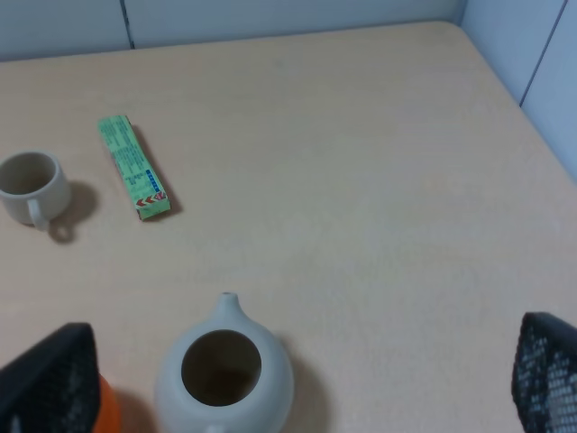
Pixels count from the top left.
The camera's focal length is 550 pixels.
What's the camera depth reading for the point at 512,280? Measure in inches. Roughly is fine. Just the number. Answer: 18
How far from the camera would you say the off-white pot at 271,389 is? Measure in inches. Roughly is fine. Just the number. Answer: 13
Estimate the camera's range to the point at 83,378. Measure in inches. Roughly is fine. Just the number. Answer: 4
